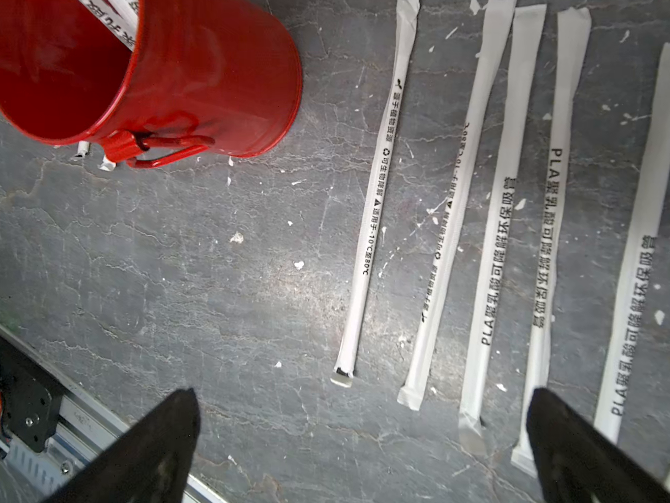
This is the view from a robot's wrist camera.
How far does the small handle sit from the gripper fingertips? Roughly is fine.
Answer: 14 centimeters
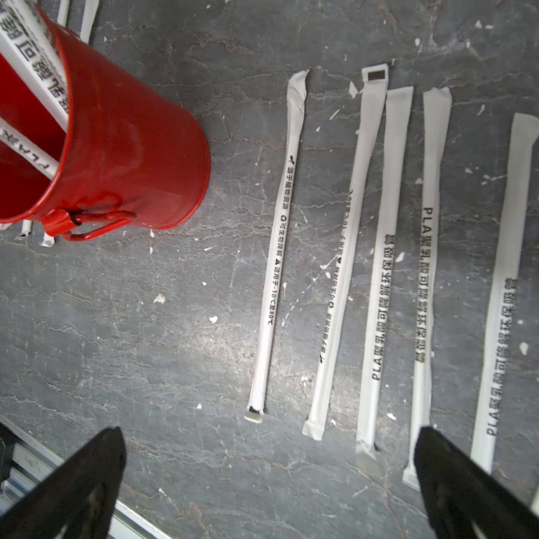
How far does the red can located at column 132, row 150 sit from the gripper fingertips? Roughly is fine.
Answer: 15 centimeters
